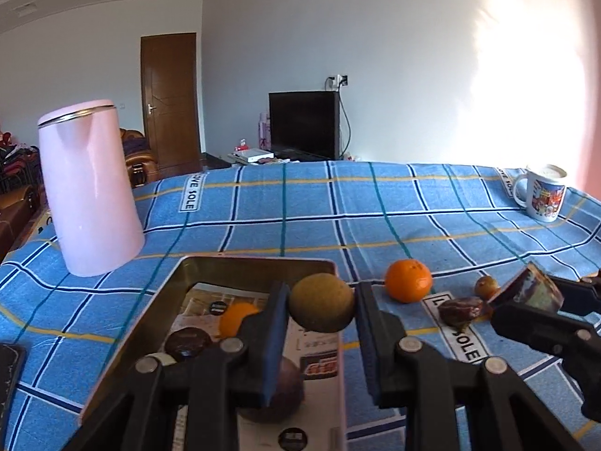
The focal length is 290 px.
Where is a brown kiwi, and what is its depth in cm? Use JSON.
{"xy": [321, 301], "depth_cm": 10.7}
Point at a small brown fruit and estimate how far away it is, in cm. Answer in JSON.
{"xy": [486, 285], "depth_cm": 25.0}
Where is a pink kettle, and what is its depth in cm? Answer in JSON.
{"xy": [89, 192], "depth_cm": 25.9}
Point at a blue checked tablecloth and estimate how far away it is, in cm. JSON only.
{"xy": [329, 203], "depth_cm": 44.9}
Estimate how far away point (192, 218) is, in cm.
41.4
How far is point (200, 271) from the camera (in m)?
0.27
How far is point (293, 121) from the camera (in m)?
1.93
